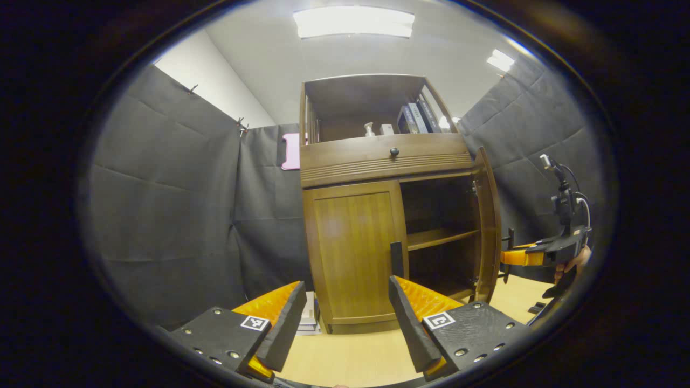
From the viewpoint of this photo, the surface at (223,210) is 92 centimetres away.
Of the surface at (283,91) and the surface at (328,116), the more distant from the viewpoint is the surface at (283,91).
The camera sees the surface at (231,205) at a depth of 101 centimetres.
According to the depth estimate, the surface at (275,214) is 113 centimetres from the camera.
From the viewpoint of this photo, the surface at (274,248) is 107 centimetres away.
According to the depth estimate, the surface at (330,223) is 53 centimetres from the camera.
